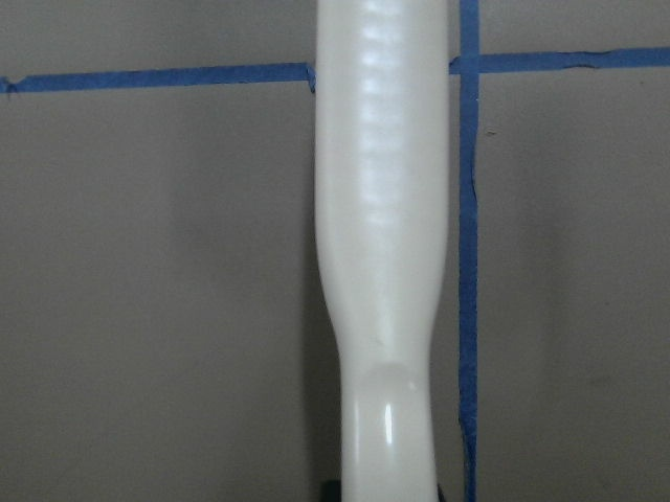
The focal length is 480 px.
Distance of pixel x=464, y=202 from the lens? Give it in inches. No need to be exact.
That's 10 in.
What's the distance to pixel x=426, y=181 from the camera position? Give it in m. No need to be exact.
I'd say 0.11 m.
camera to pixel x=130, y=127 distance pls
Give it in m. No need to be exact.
Roughly 0.28 m from the viewpoint.
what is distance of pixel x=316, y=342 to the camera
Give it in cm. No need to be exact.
About 28 cm from the camera.
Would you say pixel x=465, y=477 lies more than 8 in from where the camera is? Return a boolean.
true
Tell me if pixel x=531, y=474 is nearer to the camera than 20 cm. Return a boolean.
false
